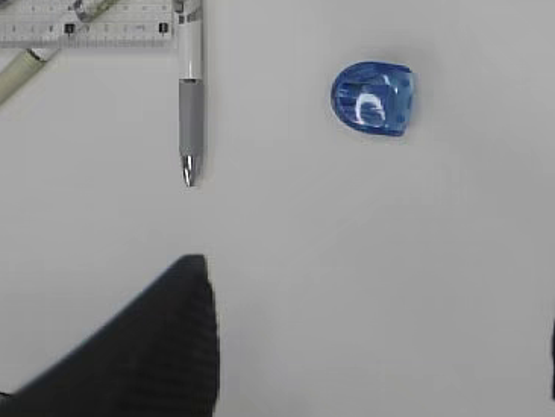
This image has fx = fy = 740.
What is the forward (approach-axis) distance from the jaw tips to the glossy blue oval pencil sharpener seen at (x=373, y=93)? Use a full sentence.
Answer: Along the tool axis, the glossy blue oval pencil sharpener seen at (x=373, y=93) sits beyond the tool tip by 9.6 in.
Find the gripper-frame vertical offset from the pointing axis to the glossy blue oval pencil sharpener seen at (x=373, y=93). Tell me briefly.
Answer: It's 2.8 in down.
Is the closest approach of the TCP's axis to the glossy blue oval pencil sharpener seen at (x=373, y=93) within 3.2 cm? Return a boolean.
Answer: False
